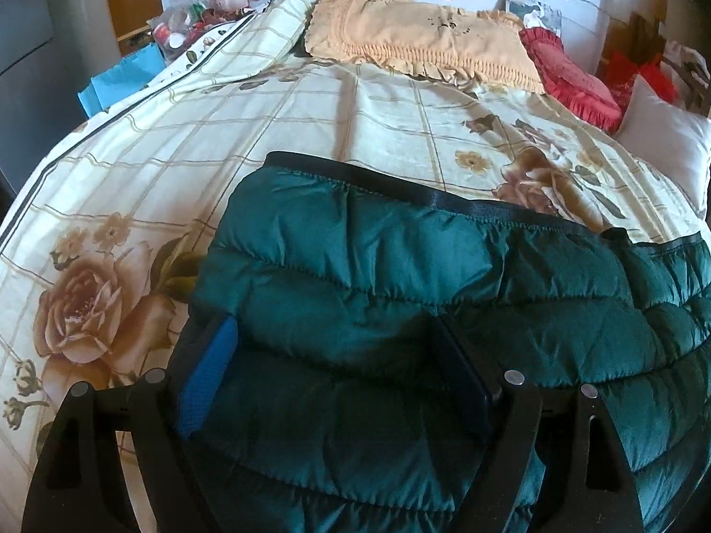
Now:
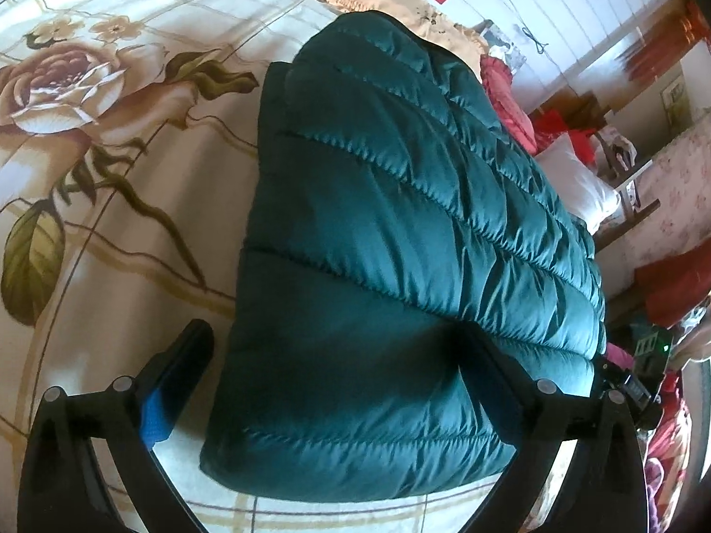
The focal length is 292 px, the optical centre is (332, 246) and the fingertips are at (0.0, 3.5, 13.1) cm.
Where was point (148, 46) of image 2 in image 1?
[136, 249]
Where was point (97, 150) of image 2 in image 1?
[115, 378]
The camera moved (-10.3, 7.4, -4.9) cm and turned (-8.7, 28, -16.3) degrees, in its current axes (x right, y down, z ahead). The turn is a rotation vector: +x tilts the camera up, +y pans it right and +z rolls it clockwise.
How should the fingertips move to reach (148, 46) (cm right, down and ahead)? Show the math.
Match in image 1: (136, 249)
Lens distortion: significant, but it mostly cancels in the depth
Without the rotation = (136, 249) rotated by (8.7, -28, 16.3) degrees = (-205, 56)
Shift in x = -205 − 148 = -353 px
Pixels from centre = -205 − 332 = -537 px
Depth = (focal length × move right − pixels from centre × move ahead) / shift = (292 × (-10.3) − (-537) × (-4.9)) / (-353) = (-3007.6 − 2631.3) / (-353) = -5638.9 / (-353) = 16.0 cm
Right of the camera ≈ -15.1 cm
Down from the camera ≈ -16.3 cm
From the fingertips = (right, down, depth) − fingertips = (-15.1, -16.3, 16.0) − (0.0, 3.5, 13.1) = (-15.1, -19.8, 2.9) cm
Between the fingers? no
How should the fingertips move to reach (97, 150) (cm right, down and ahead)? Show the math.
Match in image 1: (115, 378)
Lens distortion: too large to triangulate
Estimated depth ≈ 11.1 cm
Right of the camera ≈ -12.5 cm
Down from the camera ≈ -5.1 cm
From the fingertips = (right, down, depth) − fingertips = (-12.5, -5.1, 11.1) − (0.0, 3.5, 13.1) = (-12.5, -8.6, -2.0) cm
Between the fingers? no
